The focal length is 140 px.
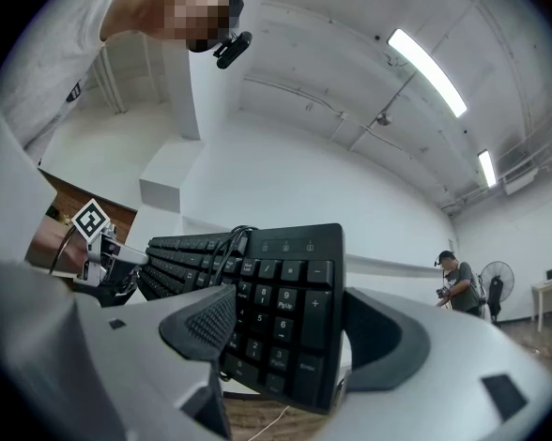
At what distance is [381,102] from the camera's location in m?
1.135

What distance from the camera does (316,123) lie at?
1630 mm

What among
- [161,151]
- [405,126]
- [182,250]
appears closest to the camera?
[182,250]

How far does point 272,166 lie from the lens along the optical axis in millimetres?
1391

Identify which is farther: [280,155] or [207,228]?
[280,155]

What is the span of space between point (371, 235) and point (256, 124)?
6.265 feet

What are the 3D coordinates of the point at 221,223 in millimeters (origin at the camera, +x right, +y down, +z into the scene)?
(-433, 26, 1085)

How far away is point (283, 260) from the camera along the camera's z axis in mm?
112

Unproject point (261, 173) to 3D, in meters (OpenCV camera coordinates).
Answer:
(-0.144, -0.459, 1.333)

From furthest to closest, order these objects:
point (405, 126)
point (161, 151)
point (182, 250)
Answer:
1. point (405, 126)
2. point (161, 151)
3. point (182, 250)

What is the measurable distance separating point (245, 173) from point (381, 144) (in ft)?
6.262

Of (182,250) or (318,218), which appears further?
(318,218)

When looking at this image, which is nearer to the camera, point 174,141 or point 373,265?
point 174,141

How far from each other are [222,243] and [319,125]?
2.096 metres

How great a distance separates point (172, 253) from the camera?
0.166m

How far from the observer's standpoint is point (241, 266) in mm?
119

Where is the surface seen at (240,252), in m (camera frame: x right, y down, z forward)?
(-0.032, 0.030, 0.126)

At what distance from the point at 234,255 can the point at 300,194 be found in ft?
4.146

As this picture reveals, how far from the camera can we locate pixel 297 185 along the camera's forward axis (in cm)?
136.2

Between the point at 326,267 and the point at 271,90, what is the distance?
2.062 m

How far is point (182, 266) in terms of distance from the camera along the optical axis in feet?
0.489

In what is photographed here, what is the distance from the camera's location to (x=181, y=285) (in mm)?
136

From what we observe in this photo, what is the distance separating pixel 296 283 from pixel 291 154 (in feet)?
5.356
